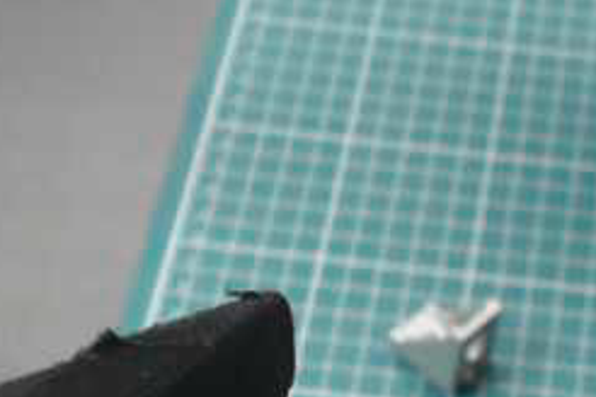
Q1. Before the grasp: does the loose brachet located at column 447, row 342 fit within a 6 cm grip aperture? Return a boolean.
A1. true

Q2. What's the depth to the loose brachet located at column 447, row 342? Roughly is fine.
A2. 18 in

